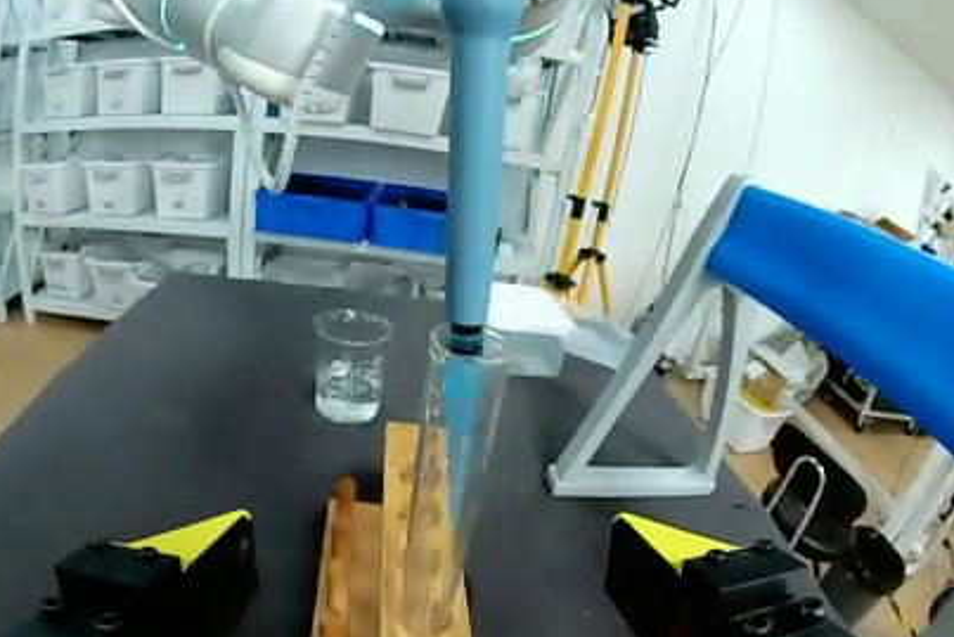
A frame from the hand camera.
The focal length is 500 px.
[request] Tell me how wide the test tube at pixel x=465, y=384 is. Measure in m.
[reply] 0.020 meters
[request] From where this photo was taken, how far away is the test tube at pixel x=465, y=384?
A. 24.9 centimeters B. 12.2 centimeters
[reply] B
